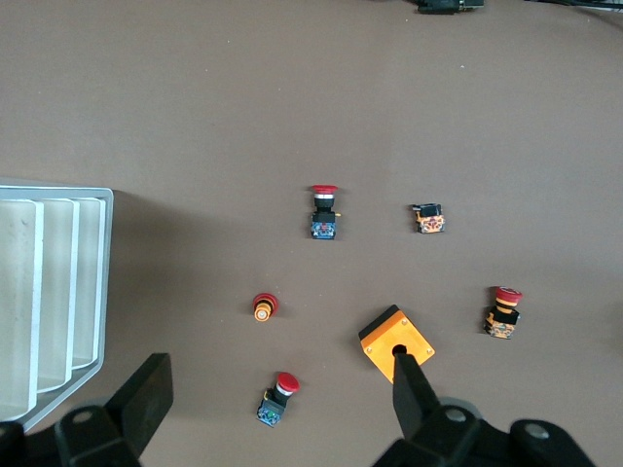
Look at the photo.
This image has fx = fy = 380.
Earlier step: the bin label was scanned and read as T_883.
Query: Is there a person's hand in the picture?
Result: No, there is no hand in view.
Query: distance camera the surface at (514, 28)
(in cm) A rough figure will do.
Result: Roughly 55 centimetres.
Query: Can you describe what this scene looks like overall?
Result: Several small parts, some with round red caps, lie scattered on a plain grey-brown surface. A pale container with long compartments sits at the left, and an orange and black block lies near the dark gripper parts at the bottom.
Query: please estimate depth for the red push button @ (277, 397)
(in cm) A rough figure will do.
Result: Roughly 59 centimetres.
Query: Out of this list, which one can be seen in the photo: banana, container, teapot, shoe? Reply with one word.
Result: Container
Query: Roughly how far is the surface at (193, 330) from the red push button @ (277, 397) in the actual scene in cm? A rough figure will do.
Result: Roughly 17 centimetres.
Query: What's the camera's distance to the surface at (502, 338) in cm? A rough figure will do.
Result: Roughly 61 centimetres.
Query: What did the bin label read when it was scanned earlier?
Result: It read T_883.
